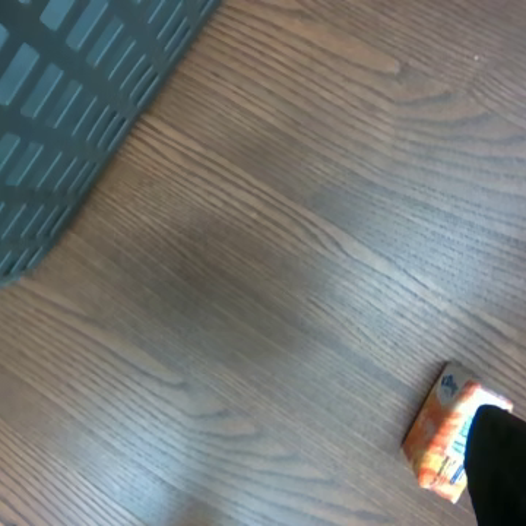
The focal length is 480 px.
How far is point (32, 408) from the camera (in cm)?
39.5
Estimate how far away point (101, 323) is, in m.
0.38
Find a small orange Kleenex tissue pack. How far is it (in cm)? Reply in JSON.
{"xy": [436, 439], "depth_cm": 29.9}
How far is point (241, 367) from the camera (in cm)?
36.4
